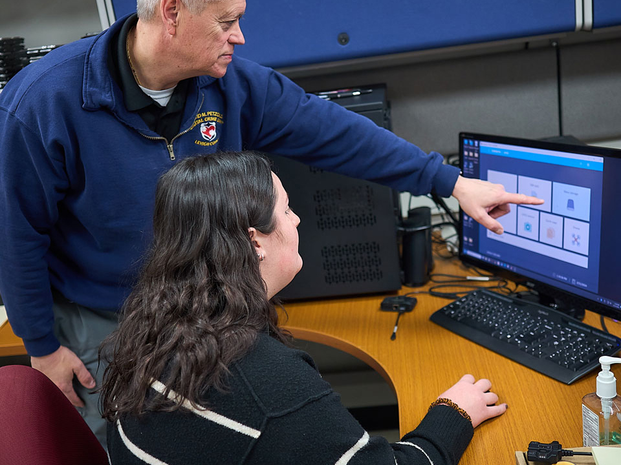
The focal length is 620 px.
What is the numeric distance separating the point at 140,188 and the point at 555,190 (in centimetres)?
82

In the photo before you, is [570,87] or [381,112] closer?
[381,112]

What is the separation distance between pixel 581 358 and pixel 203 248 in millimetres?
718

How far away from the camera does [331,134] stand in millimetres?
1367

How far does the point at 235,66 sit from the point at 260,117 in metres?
0.12

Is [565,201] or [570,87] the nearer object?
[565,201]

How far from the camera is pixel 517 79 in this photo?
1776mm

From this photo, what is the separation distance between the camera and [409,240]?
5.15ft

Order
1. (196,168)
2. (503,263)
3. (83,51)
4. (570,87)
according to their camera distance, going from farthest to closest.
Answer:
(570,87) > (503,263) > (83,51) > (196,168)

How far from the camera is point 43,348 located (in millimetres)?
1271

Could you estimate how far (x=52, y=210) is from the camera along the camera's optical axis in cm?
119

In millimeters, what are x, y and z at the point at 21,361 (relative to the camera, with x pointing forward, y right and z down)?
(2217, -1036, 465)

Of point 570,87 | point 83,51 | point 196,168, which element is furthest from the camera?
point 570,87

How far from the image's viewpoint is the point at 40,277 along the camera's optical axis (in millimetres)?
1225

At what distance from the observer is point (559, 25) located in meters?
1.50

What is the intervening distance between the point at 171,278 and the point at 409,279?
84 cm

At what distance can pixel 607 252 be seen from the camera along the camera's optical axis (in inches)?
45.3

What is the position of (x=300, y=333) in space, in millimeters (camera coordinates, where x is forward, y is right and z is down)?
(1468, -24, 240)

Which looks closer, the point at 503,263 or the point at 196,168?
the point at 196,168

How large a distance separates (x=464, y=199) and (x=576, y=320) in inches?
13.0

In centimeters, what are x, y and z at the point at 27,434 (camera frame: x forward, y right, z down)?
(82, -37, 27)

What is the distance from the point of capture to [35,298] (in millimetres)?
1233

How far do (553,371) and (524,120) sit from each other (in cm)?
93
